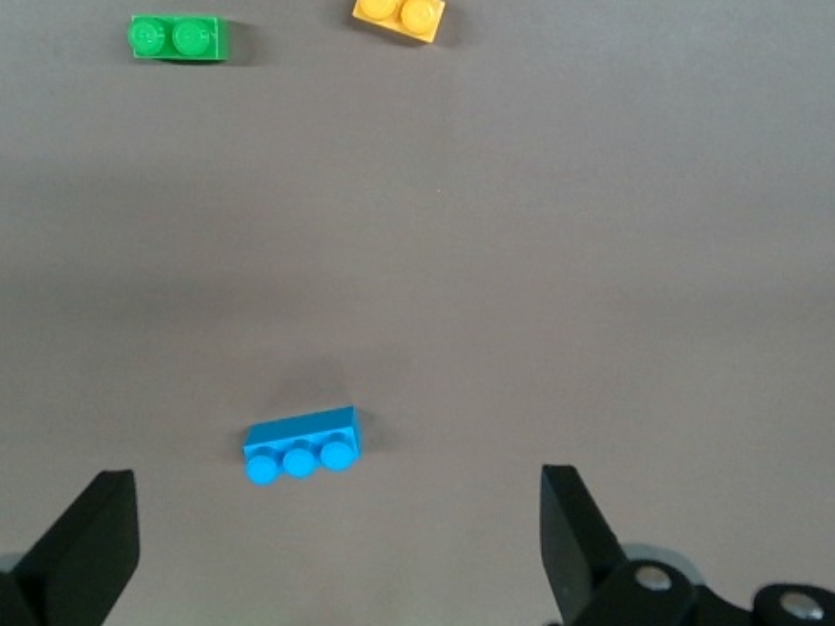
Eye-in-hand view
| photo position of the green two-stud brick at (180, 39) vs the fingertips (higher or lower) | higher |
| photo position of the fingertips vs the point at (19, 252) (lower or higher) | lower |
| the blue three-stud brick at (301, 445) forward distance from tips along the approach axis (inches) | 15.3 |
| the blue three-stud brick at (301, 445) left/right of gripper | left |
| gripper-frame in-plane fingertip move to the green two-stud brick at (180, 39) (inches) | left 5.3, up 6.4 |
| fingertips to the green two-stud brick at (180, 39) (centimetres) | 39.5 |
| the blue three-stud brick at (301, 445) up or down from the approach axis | down |
